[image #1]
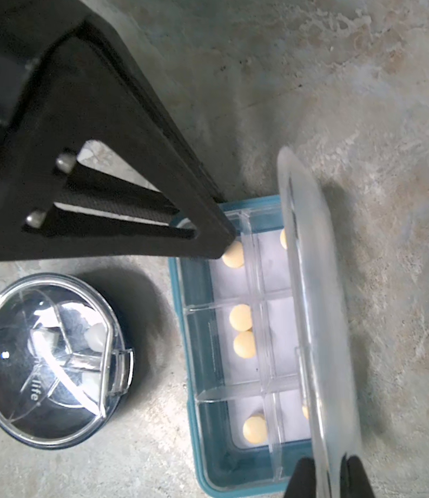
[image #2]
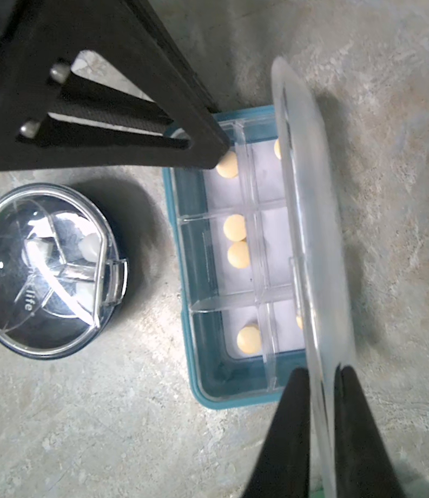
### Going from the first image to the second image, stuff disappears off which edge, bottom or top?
top

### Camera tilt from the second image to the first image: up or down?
up

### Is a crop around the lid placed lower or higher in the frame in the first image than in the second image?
lower

